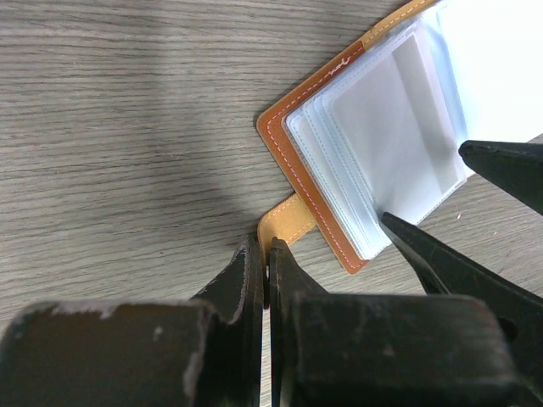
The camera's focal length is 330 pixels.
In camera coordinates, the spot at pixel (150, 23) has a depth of 10.8 cm.
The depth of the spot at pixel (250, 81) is 12.8 cm.
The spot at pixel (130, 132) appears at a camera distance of 11.6 cm.
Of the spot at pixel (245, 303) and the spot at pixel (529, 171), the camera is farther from the spot at pixel (529, 171).
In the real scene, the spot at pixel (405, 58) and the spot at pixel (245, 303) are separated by 13.0 cm, point to point.
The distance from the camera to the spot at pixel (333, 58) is 13.9 cm.
